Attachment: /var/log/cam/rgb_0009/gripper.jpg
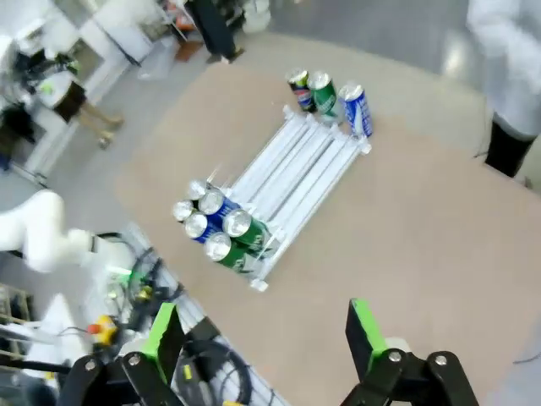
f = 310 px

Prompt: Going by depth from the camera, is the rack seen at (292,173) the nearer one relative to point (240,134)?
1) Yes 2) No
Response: 1

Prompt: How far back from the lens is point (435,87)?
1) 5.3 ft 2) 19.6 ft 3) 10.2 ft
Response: 1

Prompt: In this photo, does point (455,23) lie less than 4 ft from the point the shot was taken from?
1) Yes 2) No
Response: 2

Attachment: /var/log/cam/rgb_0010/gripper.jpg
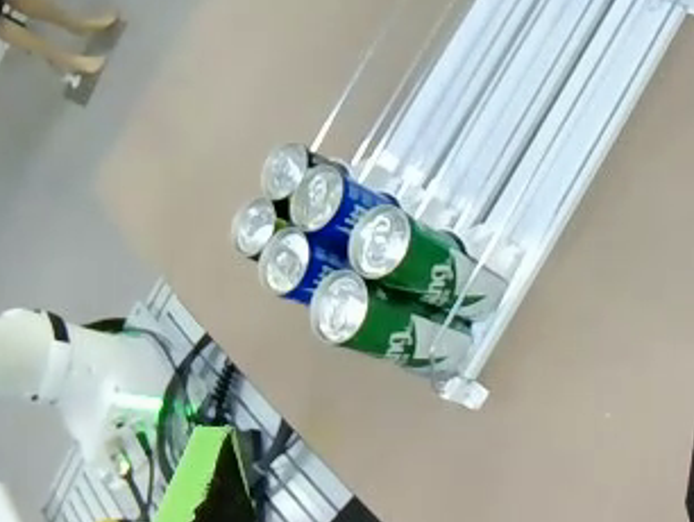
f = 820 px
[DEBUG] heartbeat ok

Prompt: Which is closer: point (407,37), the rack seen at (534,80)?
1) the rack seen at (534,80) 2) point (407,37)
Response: 1

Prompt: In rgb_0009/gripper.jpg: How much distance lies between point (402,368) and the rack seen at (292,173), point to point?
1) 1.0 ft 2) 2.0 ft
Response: 2

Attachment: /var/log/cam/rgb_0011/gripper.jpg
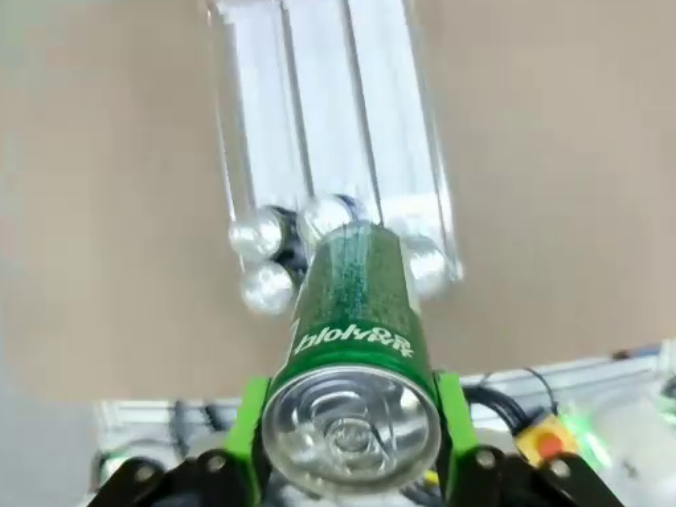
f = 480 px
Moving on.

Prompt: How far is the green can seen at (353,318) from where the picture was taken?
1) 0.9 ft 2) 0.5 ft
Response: 2

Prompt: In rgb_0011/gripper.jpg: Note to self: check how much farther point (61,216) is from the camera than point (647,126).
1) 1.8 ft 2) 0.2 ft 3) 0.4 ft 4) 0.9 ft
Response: 3

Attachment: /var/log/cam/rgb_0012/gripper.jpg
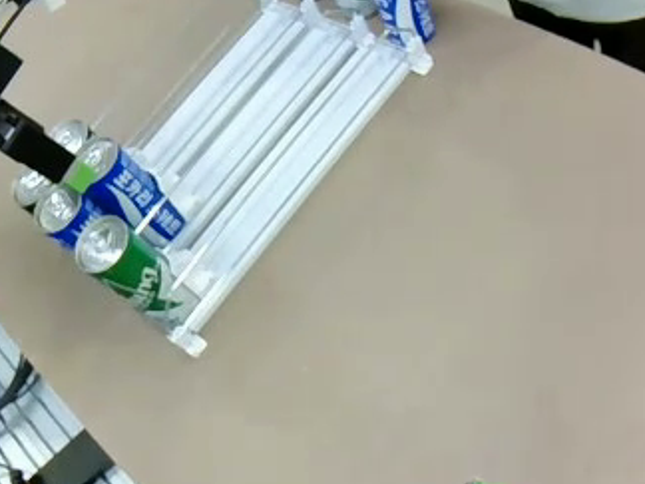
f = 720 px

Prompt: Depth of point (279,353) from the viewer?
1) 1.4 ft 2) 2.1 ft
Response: 2

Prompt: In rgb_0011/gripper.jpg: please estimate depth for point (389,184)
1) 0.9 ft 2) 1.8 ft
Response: 2

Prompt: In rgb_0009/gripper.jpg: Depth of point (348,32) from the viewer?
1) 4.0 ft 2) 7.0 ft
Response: 2

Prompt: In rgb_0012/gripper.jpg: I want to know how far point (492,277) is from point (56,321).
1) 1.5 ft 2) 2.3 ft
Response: 1

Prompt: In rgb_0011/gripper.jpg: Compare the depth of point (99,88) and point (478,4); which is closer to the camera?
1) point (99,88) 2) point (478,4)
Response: 2

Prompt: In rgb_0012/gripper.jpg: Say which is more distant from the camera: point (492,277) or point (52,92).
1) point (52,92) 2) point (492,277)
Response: 1

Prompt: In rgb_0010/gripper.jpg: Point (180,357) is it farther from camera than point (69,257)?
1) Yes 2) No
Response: 2

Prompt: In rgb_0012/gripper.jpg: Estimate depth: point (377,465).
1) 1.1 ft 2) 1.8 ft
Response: 2

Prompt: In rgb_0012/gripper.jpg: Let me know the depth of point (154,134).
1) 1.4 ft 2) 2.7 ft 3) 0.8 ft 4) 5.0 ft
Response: 2

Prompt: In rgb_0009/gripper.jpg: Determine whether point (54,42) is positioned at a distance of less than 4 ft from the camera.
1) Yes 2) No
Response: 2

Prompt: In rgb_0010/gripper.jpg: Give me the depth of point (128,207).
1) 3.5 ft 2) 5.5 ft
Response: 1

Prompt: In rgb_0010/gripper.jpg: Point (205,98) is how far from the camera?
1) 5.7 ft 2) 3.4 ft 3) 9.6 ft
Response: 2

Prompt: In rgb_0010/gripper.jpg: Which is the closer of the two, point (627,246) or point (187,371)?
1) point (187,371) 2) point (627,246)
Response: 2

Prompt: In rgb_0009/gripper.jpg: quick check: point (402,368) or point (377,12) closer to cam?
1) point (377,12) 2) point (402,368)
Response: 2

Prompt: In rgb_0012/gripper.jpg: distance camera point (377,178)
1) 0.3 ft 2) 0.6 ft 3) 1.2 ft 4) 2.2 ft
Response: 4

